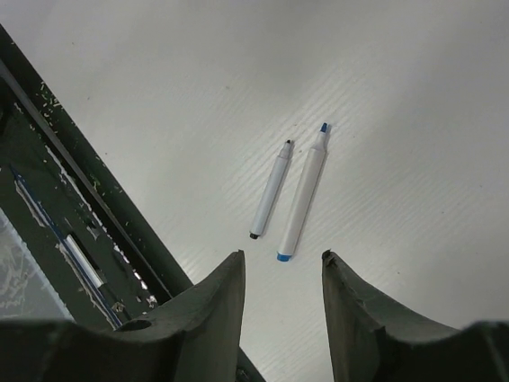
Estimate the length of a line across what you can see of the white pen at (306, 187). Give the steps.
True span ≈ 11.0 cm
Edge pixels: (283, 260), (326, 124)
Span in the image = √((326 - 283)² + (260 - 124)²) = 143 px
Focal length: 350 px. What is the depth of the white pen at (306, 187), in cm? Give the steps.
Distance from the camera = focal length · true span / span in the image = 350 · 11.0 / 143 = 26.9 cm
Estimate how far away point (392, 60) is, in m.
0.240
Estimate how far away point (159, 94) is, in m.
0.319
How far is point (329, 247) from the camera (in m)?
0.272
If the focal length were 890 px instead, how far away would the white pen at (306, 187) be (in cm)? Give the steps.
Distance from the camera = focal length · true span / span in the image = 890 · 11.0 / 143 = 68.5 cm
